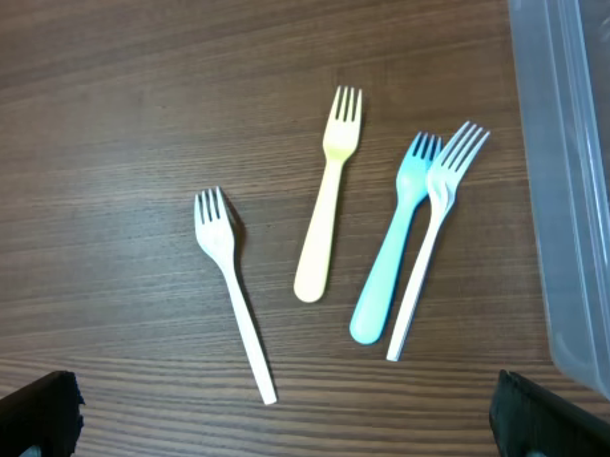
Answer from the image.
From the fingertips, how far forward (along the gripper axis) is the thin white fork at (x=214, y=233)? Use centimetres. about 22.1 cm
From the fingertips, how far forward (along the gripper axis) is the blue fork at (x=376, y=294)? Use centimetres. about 18.5 cm
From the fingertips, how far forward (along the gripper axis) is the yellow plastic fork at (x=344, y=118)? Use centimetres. about 26.2 cm
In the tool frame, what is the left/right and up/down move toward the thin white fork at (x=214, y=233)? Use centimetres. 5.4 cm to the left, 6.5 cm down
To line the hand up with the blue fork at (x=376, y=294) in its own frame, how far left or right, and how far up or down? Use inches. 2.5 in to the right, 3.8 in down
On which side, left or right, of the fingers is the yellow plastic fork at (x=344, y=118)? right
